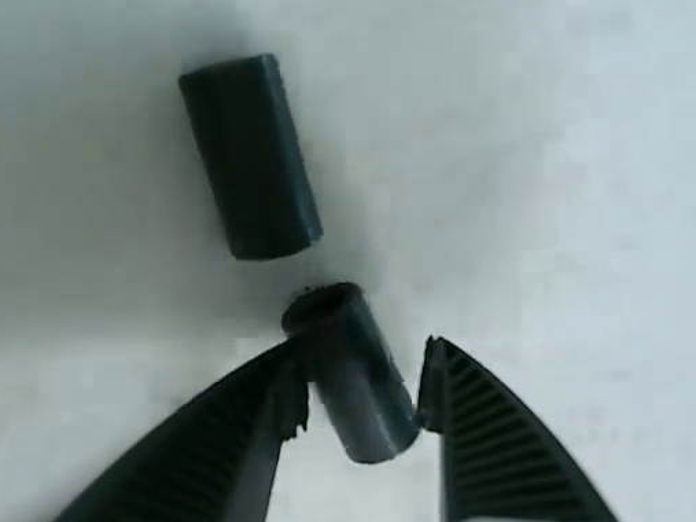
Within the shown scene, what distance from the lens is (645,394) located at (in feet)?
0.620

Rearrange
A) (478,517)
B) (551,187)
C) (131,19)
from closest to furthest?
(478,517), (131,19), (551,187)

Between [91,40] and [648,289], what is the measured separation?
155 mm

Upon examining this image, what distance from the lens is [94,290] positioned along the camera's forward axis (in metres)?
0.122

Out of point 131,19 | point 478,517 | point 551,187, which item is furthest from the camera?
point 551,187

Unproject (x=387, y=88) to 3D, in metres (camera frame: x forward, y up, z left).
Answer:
(0.134, 0.037, -0.009)

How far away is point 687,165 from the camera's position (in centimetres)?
17.3

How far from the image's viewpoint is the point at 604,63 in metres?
0.155

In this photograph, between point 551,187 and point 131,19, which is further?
point 551,187

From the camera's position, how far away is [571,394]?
17.8cm

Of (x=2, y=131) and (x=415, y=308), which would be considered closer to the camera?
(x=2, y=131)

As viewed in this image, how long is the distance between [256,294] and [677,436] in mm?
149

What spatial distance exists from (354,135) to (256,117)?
0.081 feet

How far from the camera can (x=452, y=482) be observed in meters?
0.092

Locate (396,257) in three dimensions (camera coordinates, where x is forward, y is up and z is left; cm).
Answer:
(14.5, 0.1, -1.1)

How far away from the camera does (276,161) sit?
121 mm

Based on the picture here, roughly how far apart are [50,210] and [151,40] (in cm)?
3.7

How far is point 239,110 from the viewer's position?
0.116 meters

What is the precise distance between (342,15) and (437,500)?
0.123 m

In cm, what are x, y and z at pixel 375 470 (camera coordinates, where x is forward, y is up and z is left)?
(15.5, -5.3, -0.7)

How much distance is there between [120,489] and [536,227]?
11.3 centimetres

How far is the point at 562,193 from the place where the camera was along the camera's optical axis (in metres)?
0.157

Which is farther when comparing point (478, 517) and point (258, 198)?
point (258, 198)
